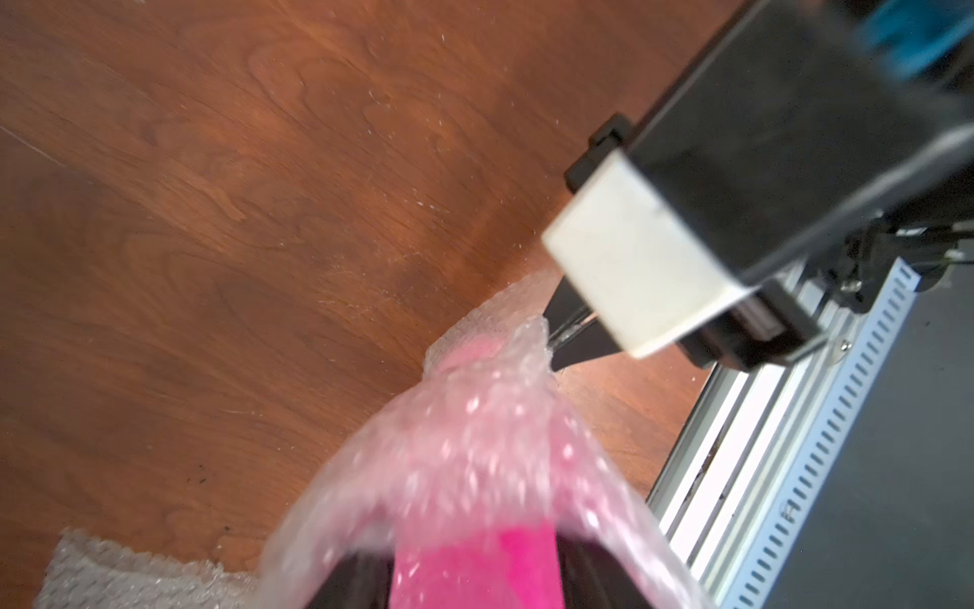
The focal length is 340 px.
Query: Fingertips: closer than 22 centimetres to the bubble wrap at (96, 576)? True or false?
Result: false
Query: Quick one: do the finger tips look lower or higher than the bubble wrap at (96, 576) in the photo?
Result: higher
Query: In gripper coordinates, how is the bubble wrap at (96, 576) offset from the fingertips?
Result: left 23.8 centimetres; down 14.3 centimetres; forward 5.7 centimetres
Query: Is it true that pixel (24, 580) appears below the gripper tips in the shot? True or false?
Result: true
